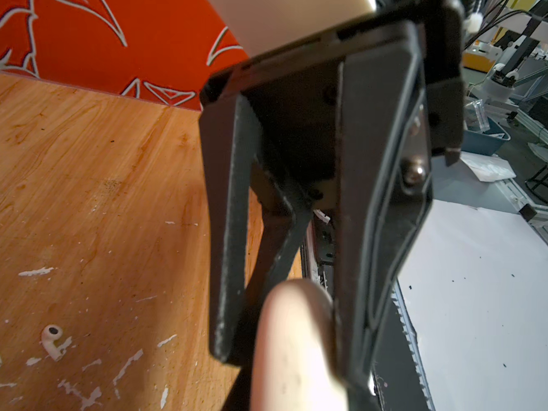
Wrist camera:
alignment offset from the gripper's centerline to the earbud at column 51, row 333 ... 21.8 centimetres left, then 12.1 centimetres down
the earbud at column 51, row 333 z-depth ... 24.8 centimetres
